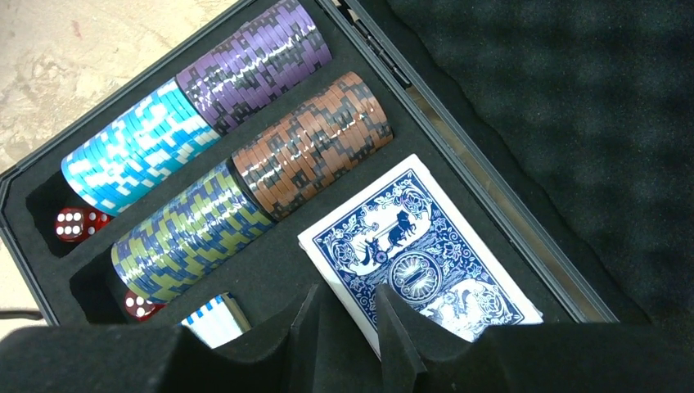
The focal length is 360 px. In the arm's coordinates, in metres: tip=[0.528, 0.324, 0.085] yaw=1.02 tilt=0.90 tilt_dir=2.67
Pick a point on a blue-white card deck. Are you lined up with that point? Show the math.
Blue-white card deck: at (396, 237)
Where the gripper would land if lowered vertically: (349, 286)
Error right in the picture ≈ 0.021 m
Error up in the picture ≈ 0.021 m
Picture right, in the arm's axes = (cos(yaw), sin(yaw)) = (cos(1.02), sin(1.02)) = (0.523, 0.852)
Picture up, in the arm's axes = (-sin(yaw), cos(yaw)) = (-0.852, 0.523)
Move = error right * picture right + error up * picture up = 0.021 * (0.523, 0.852) + 0.021 * (-0.852, 0.523) = (-0.007, 0.029) m
Target = tip + move = (0.528, 0.324) + (-0.007, 0.029) = (0.521, 0.353) m
Distance to move = sqrt((-0.007)^2 + 0.029^2) = 0.030 m
Lined up (within 0.02 m)? 0.030 >= 0.02, so no
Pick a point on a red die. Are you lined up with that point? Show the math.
Red die: at (80, 221)
Where the gripper would land if lowered vertically: (349, 286)
Error right in the picture ≈ -0.142 m
Error up in the picture ≈ 0.031 m
Picture right, in the arm's axes = (cos(yaw), sin(yaw)) = (cos(1.02), sin(1.02)) = (0.523, 0.852)
Picture up, in the arm's axes = (-sin(yaw), cos(yaw)) = (-0.852, 0.523)
Move = error right * picture right + error up * picture up = -0.142 * (0.523, 0.852) + 0.031 * (-0.852, 0.523) = (-0.101, -0.105) m
Target = tip + move = (0.528, 0.324) + (-0.101, -0.105) = (0.427, 0.219) m
Distance to move = sqrt((-0.101)^2 + (-0.105)^2) = 0.146 m
Lined up (within 0.02 m)? 0.146 >= 0.02, so no
